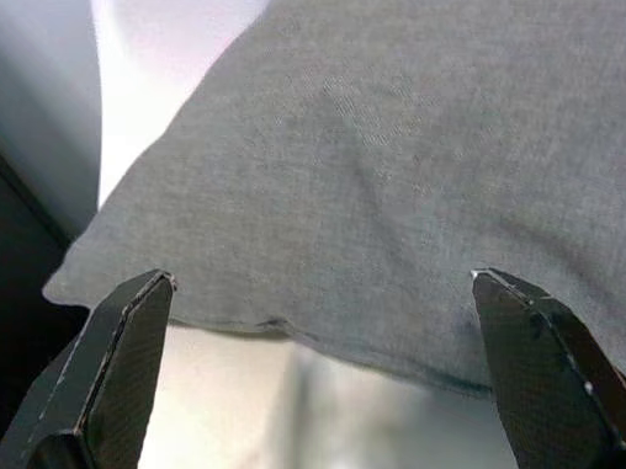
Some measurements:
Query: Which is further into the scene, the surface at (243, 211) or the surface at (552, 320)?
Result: surface at (243, 211)
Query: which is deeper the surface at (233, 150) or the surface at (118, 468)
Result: surface at (233, 150)
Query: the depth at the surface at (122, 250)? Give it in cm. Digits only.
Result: 20.5
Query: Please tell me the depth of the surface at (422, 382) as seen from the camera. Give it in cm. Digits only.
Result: 17.4
